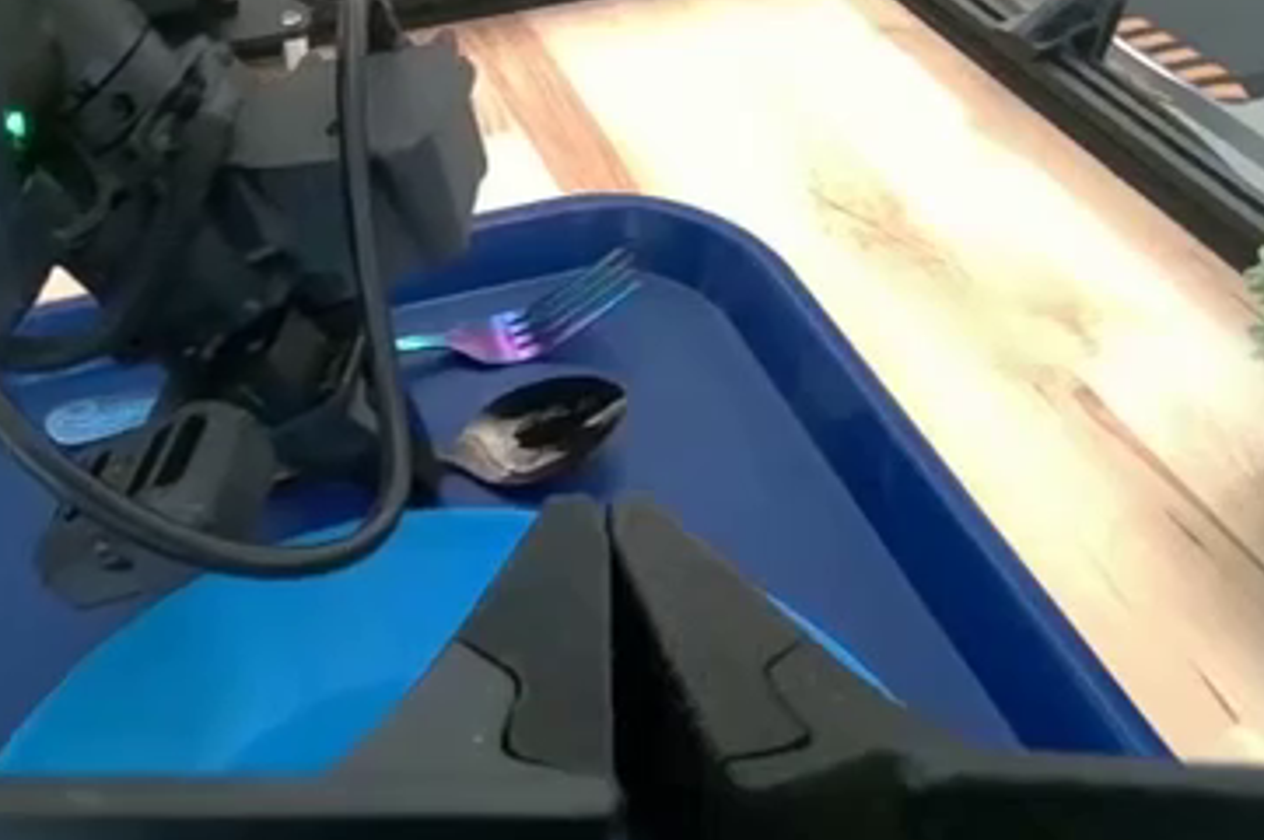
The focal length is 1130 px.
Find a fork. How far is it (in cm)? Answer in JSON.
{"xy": [509, 337], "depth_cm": 40.6}
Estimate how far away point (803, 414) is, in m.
0.375
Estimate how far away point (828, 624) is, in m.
0.322
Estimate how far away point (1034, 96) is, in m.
0.518
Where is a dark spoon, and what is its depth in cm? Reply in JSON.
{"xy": [533, 435], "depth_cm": 36.8}
